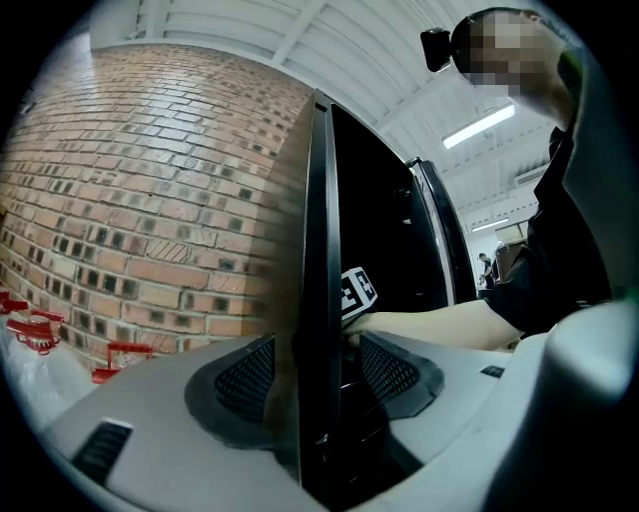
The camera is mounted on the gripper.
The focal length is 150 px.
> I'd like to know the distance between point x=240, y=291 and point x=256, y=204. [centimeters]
28.4 centimeters
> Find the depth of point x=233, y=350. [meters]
0.075 meters
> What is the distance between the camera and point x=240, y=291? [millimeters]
385 millimeters
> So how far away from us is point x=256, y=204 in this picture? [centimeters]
47.0 centimeters
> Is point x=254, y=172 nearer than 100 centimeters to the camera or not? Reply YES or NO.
YES
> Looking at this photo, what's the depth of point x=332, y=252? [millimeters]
114 millimeters
